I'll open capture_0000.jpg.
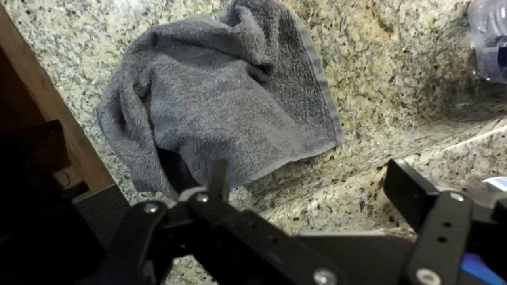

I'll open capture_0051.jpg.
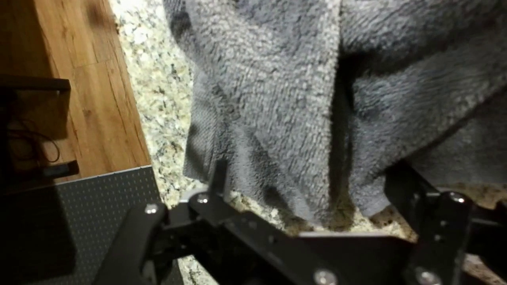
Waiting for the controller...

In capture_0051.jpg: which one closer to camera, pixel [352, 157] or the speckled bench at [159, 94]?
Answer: Pixel [352, 157].
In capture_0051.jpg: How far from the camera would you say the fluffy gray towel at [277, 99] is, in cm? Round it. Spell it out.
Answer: Thirteen centimetres.
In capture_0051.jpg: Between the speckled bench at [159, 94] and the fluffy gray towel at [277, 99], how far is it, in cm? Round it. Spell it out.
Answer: Fifteen centimetres.
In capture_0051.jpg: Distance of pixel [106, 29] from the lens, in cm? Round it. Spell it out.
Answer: One hundred nine centimetres.
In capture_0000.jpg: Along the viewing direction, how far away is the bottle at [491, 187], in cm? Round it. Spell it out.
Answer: Thirty-three centimetres.
